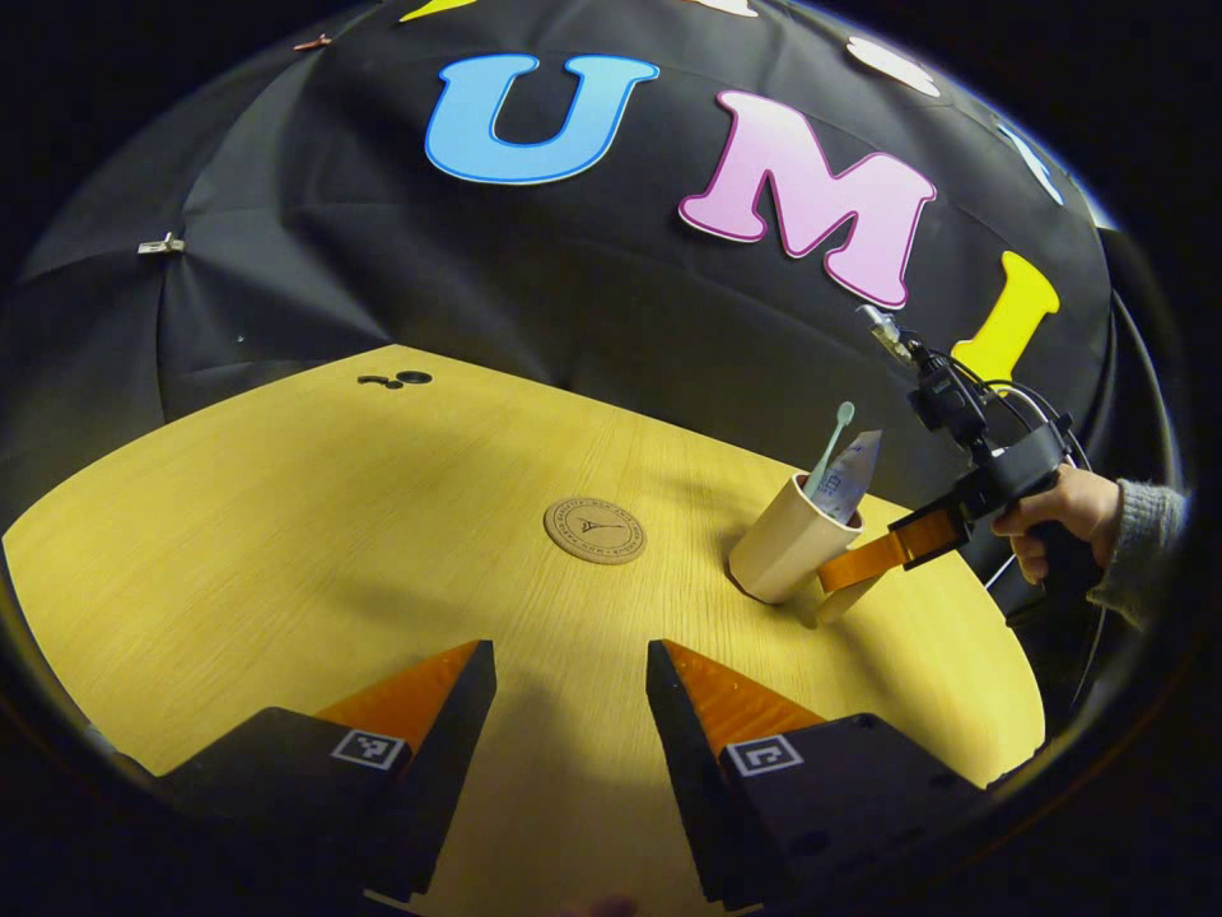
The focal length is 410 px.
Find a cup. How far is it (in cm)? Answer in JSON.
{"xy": [784, 541], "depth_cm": 27.4}
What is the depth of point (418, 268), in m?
0.551
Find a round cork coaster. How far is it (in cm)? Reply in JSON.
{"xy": [596, 529], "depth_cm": 33.7}
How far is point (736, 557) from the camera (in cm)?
32.0
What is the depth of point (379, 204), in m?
0.462
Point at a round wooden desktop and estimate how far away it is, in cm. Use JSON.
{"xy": [275, 548], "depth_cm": 21.7}
